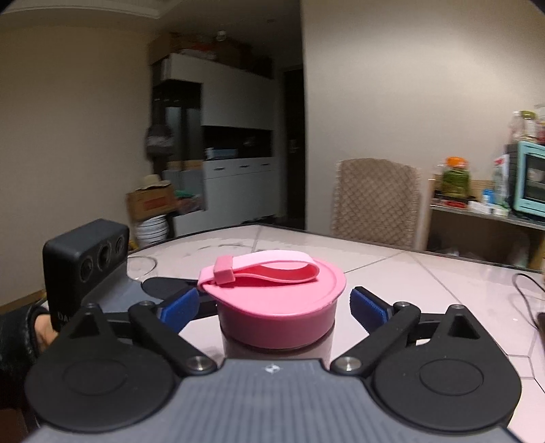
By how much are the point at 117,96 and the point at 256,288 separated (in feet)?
7.954

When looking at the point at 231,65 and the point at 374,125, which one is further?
the point at 231,65

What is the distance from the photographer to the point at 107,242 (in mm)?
154

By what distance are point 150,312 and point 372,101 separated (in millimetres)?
1404

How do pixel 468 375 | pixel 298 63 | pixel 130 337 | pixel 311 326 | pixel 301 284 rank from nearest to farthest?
pixel 468 375, pixel 130 337, pixel 311 326, pixel 301 284, pixel 298 63

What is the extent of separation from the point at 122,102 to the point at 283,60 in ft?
6.629

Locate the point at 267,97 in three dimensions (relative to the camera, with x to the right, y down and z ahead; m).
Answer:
(-0.073, -1.641, 2.848)

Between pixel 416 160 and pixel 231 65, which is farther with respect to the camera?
pixel 231 65

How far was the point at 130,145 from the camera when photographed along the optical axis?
1963mm

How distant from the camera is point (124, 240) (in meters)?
0.185

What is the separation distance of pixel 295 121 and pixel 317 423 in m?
3.287

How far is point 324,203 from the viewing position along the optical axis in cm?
147.9

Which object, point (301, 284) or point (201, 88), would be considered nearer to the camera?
point (301, 284)

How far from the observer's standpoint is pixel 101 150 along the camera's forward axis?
1.738 m

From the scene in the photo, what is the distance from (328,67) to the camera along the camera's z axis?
1.229 metres

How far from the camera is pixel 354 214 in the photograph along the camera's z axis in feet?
3.961

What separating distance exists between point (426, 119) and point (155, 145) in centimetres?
213.4

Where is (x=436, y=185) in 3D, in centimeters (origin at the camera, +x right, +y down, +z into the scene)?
(75.6, -20.6, 98.7)

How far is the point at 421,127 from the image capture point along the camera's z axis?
1039 mm

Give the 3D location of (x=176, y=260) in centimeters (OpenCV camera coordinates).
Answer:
(-21.0, 6.7, 52.4)

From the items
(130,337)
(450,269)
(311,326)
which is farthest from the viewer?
(450,269)

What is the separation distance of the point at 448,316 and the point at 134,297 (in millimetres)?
205

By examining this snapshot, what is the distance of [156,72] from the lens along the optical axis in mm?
1868
